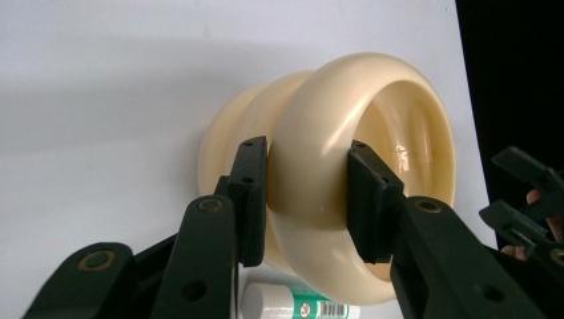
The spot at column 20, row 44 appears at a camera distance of 5.3 in.
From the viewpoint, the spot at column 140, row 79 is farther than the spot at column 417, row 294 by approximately 3.8 in.
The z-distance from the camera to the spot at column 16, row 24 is 5.2 in.
